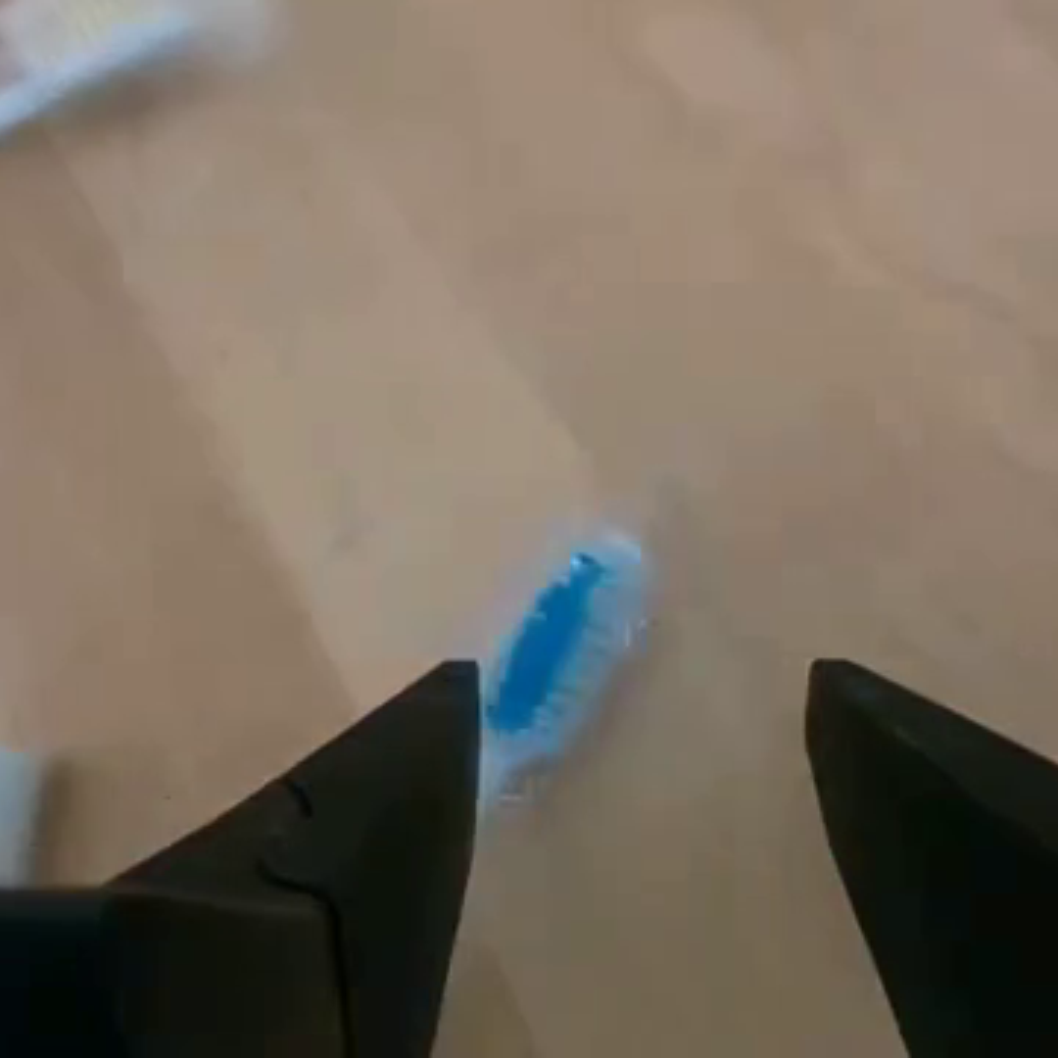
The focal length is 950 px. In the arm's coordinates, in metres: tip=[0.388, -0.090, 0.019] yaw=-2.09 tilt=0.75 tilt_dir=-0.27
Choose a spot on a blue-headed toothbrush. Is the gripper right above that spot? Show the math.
Blue-headed toothbrush: pixel (548, 642)
Spot straight below the gripper: (661, 719)
Gap right in the picture ≈ -0.014 m
Gap up in the picture ≈ 0.010 m
Picture right, in the arm's axes = (cos(yaw), sin(yaw)) = (cos(-2.09), sin(-2.09)) = (-0.496, -0.868)
Picture up, in the arm's axes = (-sin(yaw), cos(yaw)) = (0.868, -0.496)
Move = gap right × picture right + gap up × picture up = -0.014 × (-0.496, -0.868) + 0.010 × (0.868, -0.496) = (0.016, 0.007) m
Goal = tip + move = (0.388, -0.090) + (0.016, 0.007) = (0.404, -0.083) m
Length of the move = √(0.016² + 0.007²) = 0.017 m
Lined up (within 0.02 m)? 0.017 < 0.02, so yes
